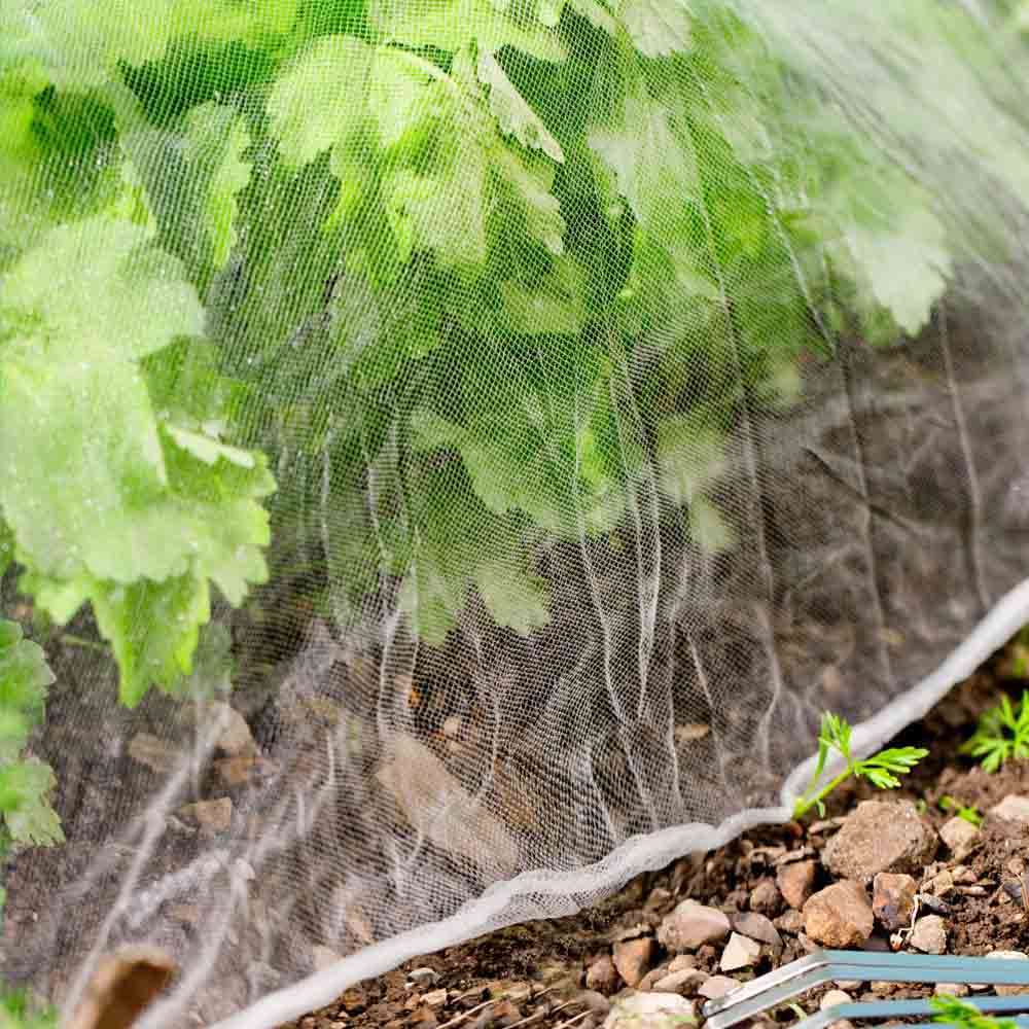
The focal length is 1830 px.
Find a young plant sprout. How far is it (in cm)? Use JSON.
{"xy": [859, 770], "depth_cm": 63.6}
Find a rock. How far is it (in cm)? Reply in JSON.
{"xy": [880, 842], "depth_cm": 64.1}
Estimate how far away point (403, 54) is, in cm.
54.8
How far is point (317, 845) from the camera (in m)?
0.569
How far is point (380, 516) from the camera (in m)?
0.564
